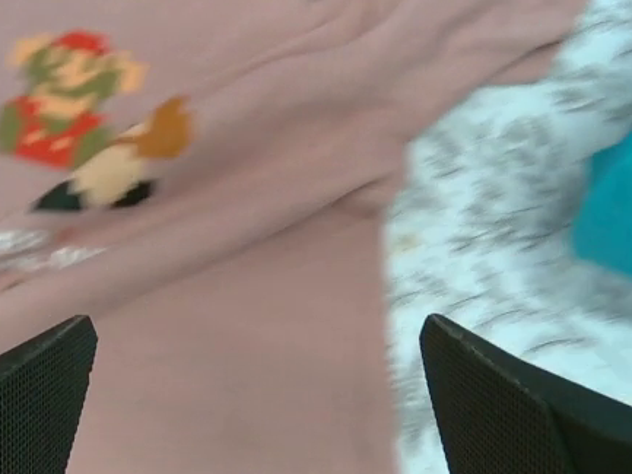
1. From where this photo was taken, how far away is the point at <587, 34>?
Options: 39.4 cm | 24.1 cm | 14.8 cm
39.4 cm
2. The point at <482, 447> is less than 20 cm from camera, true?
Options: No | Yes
Yes
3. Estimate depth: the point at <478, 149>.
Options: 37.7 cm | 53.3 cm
37.7 cm
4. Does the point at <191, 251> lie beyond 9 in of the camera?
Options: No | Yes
Yes
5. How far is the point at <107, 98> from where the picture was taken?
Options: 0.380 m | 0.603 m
0.380 m
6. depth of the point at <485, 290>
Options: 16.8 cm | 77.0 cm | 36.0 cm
36.0 cm
